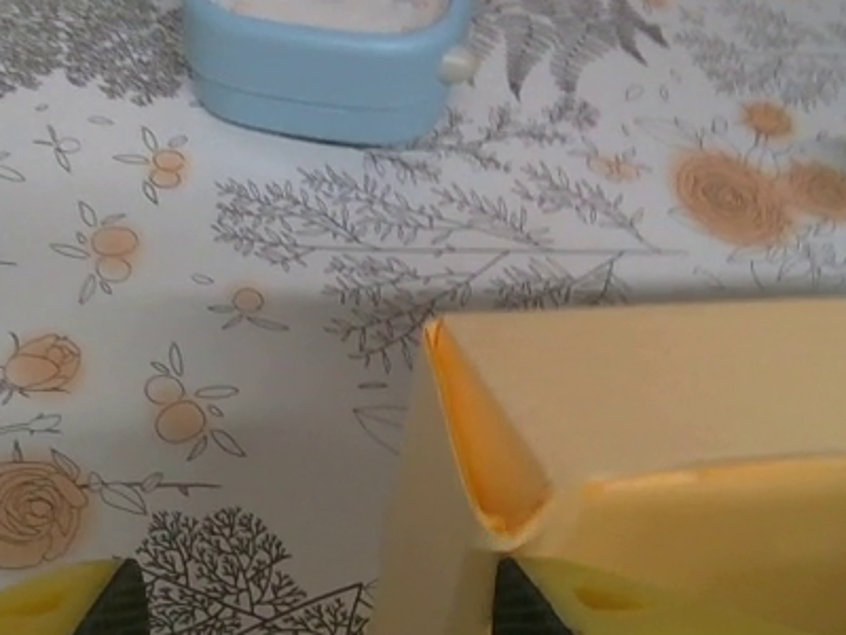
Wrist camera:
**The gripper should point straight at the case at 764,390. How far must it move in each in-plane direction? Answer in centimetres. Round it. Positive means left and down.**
-6, -1

